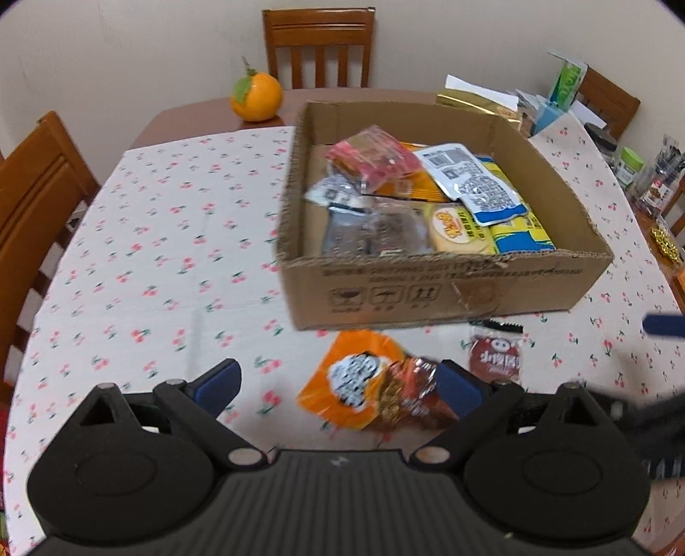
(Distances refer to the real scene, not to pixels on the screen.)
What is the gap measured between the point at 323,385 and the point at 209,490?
0.156m

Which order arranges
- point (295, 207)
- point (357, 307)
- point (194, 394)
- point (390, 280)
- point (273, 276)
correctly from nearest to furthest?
point (194, 394), point (390, 280), point (357, 307), point (295, 207), point (273, 276)

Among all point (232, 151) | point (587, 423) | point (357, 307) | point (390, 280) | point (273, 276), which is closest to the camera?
point (587, 423)

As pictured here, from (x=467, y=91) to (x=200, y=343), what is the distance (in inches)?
19.39

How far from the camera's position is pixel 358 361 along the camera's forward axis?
211 mm

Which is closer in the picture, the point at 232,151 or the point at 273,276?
the point at 273,276

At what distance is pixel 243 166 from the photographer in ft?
1.150

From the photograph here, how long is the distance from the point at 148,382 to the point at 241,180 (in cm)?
23.6

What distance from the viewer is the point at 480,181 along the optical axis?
27.1 centimetres

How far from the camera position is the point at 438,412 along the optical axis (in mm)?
166

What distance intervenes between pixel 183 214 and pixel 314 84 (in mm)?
973

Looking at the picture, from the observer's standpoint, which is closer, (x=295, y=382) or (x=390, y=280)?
(x=390, y=280)

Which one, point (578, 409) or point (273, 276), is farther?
point (273, 276)

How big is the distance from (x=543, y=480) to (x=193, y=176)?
40.9 centimetres

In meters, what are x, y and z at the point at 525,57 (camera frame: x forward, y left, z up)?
(0.923, -0.800, 0.986)

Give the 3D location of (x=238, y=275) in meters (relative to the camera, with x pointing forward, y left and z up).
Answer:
(0.258, 0.084, 0.010)

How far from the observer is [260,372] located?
21.0 centimetres

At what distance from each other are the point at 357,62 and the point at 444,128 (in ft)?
2.858

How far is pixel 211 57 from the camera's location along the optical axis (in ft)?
2.935

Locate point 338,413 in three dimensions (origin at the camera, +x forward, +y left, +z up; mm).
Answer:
(183, 0, -77)

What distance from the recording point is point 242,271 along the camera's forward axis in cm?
26.0

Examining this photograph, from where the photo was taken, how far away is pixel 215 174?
343 millimetres

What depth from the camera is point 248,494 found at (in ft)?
0.156
